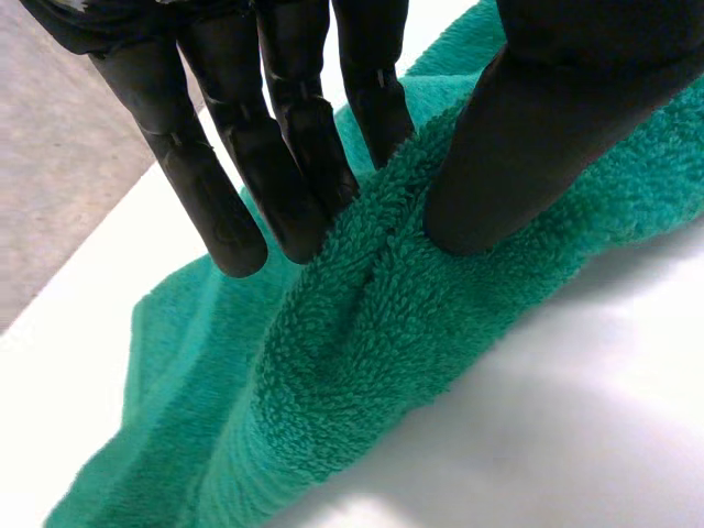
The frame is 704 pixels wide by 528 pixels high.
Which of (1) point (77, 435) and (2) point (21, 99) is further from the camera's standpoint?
(2) point (21, 99)

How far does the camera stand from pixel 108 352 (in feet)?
0.917

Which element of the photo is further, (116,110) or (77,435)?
(116,110)

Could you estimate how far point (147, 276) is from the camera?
0.320 metres

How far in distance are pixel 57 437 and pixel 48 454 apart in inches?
0.40

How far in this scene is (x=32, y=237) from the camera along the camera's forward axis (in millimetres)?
479

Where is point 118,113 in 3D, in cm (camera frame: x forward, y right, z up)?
(52.4, -28.7, 18.8)

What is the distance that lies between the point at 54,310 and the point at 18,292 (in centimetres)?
11.1

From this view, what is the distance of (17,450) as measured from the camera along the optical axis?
0.874 ft

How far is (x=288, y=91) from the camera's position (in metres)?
0.134

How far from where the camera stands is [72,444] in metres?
0.234

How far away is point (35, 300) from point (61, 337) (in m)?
0.173

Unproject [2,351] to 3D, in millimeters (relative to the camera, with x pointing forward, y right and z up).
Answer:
(426, -349, -83)

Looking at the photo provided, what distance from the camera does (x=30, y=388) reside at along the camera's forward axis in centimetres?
31.8

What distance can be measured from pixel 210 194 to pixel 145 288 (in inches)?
8.61

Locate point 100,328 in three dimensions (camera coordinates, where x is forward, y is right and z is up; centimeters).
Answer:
(31.2, -18.4, -4.4)

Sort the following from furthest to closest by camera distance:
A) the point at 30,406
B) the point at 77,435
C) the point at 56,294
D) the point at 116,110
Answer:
the point at 116,110
the point at 56,294
the point at 30,406
the point at 77,435

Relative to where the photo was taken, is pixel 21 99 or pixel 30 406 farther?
pixel 21 99

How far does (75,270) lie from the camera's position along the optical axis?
0.458 metres

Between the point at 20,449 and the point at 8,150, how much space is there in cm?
34.5

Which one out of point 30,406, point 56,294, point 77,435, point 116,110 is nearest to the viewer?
point 77,435

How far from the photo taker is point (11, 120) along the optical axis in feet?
1.492

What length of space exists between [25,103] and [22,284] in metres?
0.197
